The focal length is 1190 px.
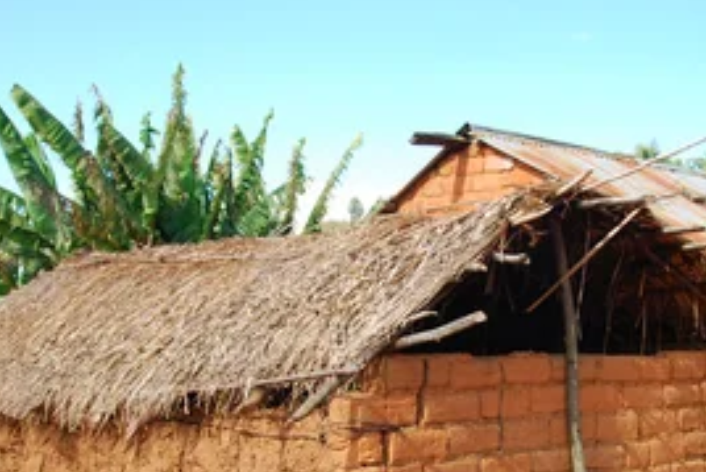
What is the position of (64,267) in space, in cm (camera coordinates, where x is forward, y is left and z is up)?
(915, 217, -25)

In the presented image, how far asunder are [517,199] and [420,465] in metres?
1.39

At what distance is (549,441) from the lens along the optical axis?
6108mm

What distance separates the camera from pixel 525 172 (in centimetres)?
1119

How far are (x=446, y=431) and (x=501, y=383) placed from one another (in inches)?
17.9

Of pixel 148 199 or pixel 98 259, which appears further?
pixel 148 199

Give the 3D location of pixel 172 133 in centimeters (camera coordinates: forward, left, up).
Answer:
(1225, 181, 102)

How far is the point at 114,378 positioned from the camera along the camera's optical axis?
257 inches

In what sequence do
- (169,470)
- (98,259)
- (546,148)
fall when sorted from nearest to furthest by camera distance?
(169,470), (98,259), (546,148)

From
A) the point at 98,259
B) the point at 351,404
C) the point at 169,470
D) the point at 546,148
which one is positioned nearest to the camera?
the point at 351,404

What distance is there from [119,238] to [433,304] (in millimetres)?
6724

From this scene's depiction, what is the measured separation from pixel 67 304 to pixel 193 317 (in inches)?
70.9

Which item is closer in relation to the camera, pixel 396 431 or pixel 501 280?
pixel 396 431

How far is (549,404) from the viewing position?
6138 mm

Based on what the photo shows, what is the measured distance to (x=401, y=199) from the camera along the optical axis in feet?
41.3

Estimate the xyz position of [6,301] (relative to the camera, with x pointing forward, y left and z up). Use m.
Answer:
(9.01, 2.57, -0.50)

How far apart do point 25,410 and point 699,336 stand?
4.17m

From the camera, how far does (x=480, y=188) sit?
11618 mm

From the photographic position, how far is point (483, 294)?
698 centimetres

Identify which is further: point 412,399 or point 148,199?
point 148,199

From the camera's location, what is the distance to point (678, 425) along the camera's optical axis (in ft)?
22.7

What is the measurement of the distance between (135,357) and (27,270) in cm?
626

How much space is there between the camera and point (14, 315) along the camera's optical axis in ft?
28.2
